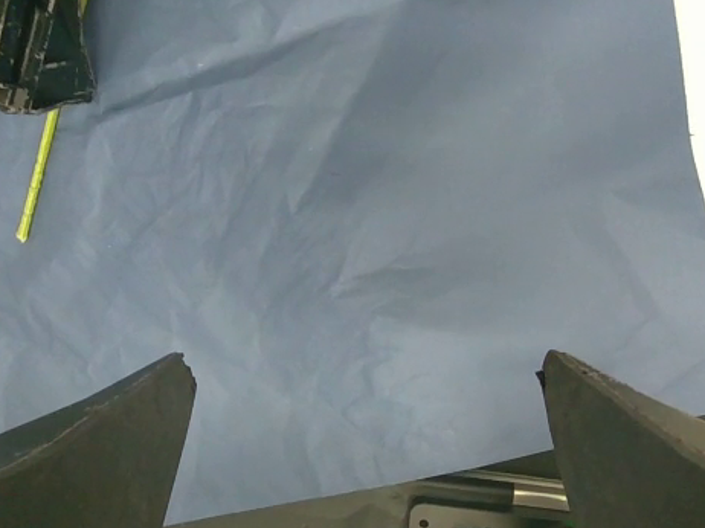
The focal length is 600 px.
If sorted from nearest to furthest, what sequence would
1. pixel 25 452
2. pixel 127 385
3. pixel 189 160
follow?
pixel 25 452, pixel 127 385, pixel 189 160

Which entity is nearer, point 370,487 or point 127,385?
point 127,385

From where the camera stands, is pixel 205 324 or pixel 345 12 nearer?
pixel 345 12

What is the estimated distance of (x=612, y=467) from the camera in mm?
104

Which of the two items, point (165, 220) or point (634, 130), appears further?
point (165, 220)

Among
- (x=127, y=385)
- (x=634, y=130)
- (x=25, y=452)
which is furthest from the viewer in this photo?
(x=634, y=130)

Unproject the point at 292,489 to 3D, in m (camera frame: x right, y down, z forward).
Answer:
(-0.039, 0.146, 0.380)

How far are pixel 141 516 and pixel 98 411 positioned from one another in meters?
0.028

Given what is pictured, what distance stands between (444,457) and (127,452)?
27.8 cm

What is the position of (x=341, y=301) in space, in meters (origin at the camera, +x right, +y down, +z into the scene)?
(-0.007, 0.022, 0.351)

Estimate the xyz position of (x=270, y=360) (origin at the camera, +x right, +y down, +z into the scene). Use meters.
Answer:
(-0.050, 0.060, 0.368)

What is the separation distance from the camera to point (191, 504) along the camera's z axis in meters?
0.397

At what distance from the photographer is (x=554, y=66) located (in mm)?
305

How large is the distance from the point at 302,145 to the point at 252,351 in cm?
12.9

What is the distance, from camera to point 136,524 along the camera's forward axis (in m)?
0.113

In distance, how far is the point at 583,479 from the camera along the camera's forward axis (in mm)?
117

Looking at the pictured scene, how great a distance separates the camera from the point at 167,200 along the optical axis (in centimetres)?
36.1

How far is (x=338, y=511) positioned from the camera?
1.250 ft

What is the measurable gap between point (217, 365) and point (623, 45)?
29.1 cm

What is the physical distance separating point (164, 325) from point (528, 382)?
226mm

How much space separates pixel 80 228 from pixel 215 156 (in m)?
0.102

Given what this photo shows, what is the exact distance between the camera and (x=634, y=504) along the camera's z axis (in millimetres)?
95

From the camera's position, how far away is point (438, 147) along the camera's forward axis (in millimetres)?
324
